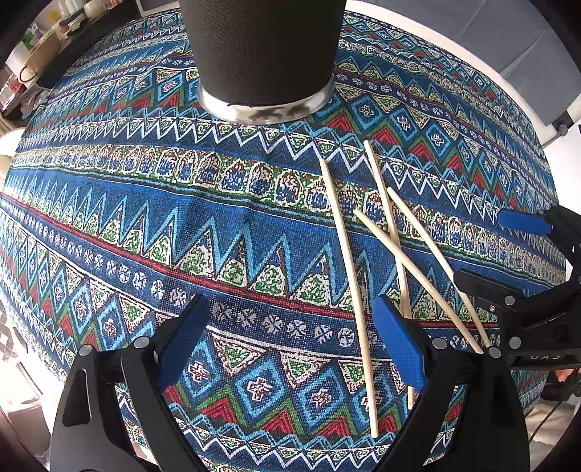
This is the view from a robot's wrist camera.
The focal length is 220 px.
The patterned blue tablecloth near (182, 225) sits 5.0 inches from the camera.
Of point (349, 104) and point (390, 313), the one in front from the camera's view is point (390, 313).
Relative to the camera, point (265, 300) sits at a depth of 4.8 inches.
Looking through the camera, point (437, 245) is about 5.3 inches away.
Going straight from point (437, 245) to the patterned blue tablecloth near (182, 225) covers 6.7 inches.
